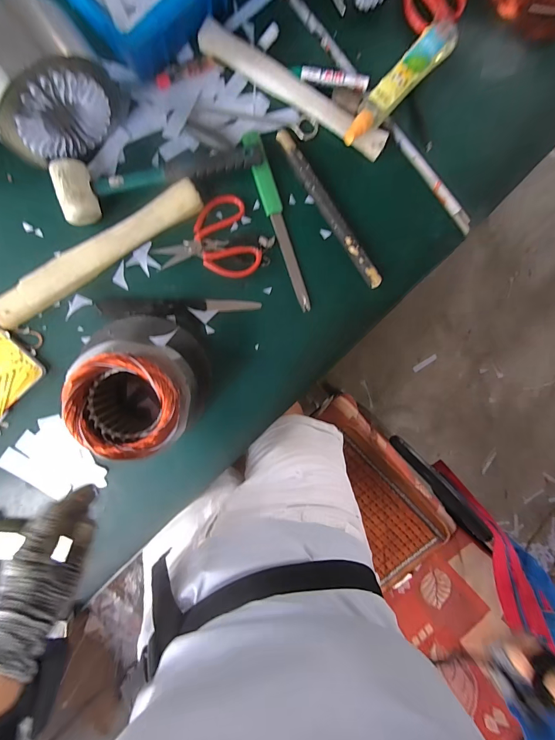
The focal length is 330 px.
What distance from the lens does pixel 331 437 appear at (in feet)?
2.002

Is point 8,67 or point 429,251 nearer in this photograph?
point 8,67

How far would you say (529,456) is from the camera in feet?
4.532

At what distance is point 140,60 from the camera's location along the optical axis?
442mm

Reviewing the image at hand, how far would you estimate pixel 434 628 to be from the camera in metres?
0.685

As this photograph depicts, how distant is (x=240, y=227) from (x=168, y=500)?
0.457 meters

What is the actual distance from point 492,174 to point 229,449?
2.074 feet

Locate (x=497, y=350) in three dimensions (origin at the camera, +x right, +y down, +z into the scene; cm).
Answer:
(87.7, -7.6, 132.5)

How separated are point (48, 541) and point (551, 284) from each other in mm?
1708

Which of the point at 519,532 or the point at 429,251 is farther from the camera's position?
the point at 519,532

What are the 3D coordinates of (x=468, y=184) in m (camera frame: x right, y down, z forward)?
(0.320, -0.310, 0.564)

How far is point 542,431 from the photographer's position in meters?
1.368

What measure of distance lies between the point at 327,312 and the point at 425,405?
97.8 cm

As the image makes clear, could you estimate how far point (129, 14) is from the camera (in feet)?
1.418

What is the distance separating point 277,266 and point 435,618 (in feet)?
2.612

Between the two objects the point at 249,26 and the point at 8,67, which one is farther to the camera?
the point at 249,26

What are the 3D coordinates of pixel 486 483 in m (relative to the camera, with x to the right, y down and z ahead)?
(0.886, 0.482, 1.390)

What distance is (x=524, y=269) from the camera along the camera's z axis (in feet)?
4.294

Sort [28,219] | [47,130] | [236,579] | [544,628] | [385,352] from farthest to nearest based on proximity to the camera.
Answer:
[385,352]
[544,628]
[28,219]
[47,130]
[236,579]

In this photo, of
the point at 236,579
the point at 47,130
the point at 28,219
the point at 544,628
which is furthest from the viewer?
the point at 544,628

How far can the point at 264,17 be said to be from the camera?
494 millimetres

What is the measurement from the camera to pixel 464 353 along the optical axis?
131.2 cm

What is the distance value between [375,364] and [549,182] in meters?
0.896
